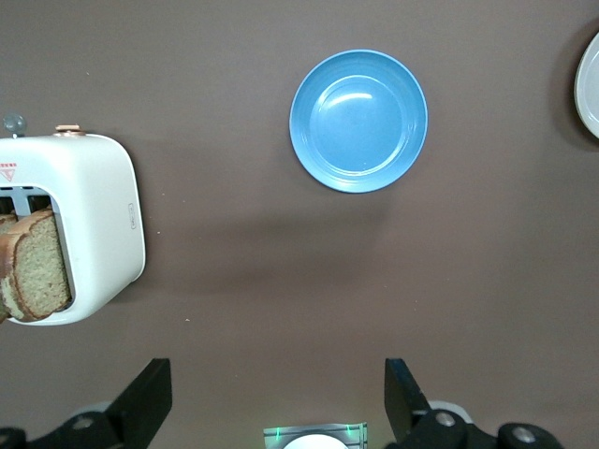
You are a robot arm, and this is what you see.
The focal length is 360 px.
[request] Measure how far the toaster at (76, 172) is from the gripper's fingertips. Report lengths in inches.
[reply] My estimate: 14.5in.
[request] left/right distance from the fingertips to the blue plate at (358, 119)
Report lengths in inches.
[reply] It comes to 3.7in to the right.
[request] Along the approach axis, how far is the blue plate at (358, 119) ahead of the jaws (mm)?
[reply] 390mm more.
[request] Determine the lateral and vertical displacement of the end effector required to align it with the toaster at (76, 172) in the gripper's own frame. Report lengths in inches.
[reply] Move the gripper 9.7in to the left and 4.1in up.
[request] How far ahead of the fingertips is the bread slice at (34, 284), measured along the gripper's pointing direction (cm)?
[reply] Around 20.9cm forward.
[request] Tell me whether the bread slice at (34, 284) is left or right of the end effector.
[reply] Left, as far as I can tell.
